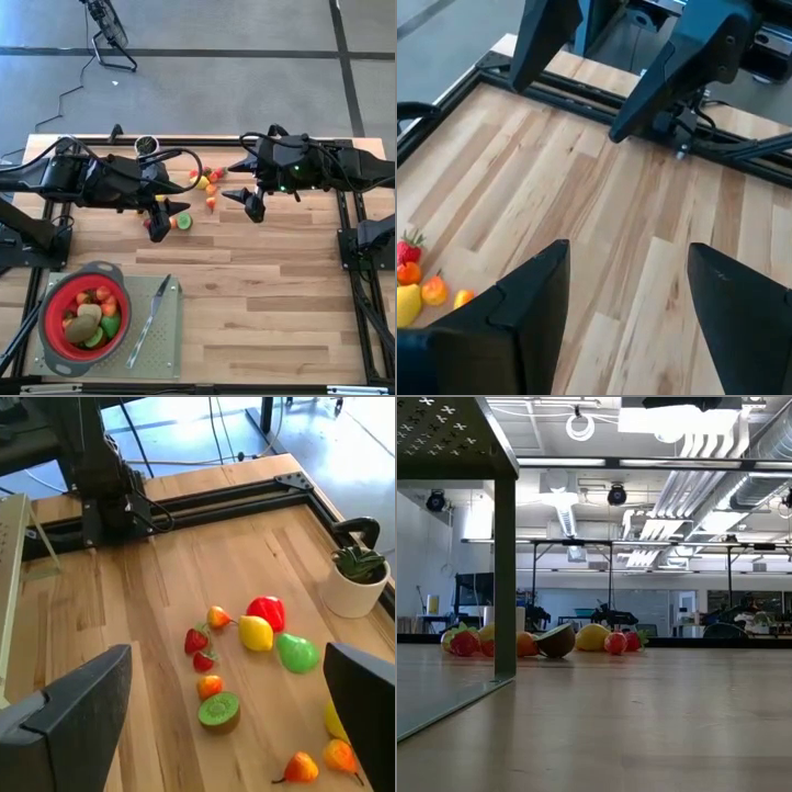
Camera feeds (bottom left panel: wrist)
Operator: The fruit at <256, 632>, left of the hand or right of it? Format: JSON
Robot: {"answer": "right"}
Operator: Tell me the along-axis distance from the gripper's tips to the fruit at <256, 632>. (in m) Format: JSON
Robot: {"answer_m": 0.328}
